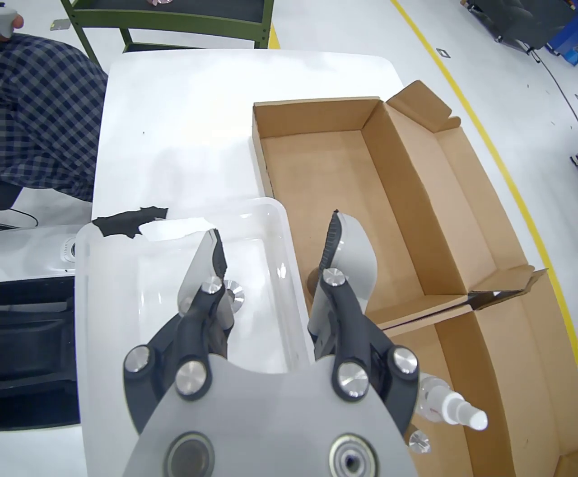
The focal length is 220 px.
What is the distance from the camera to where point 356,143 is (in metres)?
0.381

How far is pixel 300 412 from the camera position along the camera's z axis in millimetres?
51

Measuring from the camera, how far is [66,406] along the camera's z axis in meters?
0.436

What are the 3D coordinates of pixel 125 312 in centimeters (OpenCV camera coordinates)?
(-18.2, 9.7, 25.1)

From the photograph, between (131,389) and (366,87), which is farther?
(366,87)

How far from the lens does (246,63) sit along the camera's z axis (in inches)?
16.32

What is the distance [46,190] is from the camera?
32.33 inches

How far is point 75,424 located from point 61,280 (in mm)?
300

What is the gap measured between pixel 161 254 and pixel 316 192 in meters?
0.238

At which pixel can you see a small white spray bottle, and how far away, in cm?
(450, 405), 16.2 cm

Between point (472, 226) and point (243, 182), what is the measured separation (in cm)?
41.7

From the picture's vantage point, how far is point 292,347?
24.4 cm

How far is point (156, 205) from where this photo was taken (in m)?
0.306

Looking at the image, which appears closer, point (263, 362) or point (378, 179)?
point (263, 362)

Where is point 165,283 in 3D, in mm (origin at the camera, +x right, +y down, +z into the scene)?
(-145, 67, 275)

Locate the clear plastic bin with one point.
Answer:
(113, 279)

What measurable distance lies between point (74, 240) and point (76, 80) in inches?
13.24

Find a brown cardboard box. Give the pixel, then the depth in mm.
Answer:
(324, 181), 348 mm

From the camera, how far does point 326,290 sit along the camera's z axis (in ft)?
0.283

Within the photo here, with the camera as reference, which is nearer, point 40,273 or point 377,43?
point 40,273
